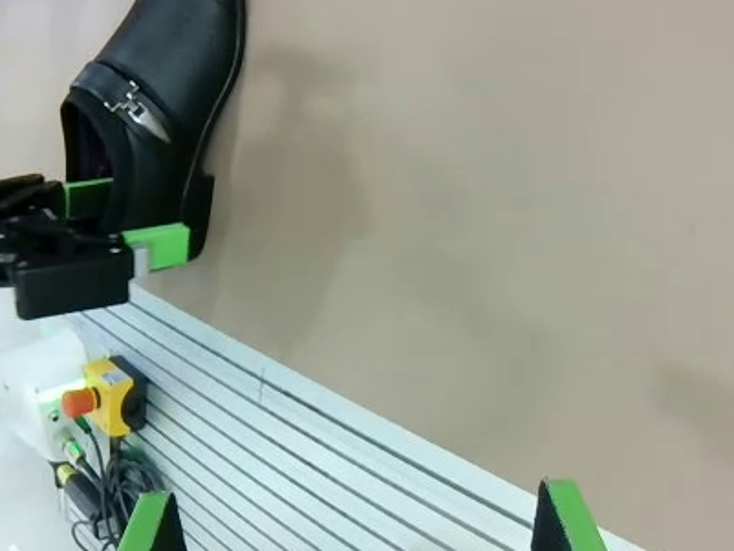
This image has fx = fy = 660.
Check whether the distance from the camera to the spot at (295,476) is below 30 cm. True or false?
false
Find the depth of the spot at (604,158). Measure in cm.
approximately 28.7 cm
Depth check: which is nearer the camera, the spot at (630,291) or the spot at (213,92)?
the spot at (630,291)
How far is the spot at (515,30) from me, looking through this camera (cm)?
approximately 30.7 cm
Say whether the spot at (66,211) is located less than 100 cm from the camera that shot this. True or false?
true
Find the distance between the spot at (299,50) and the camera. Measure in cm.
approximately 39.9 cm
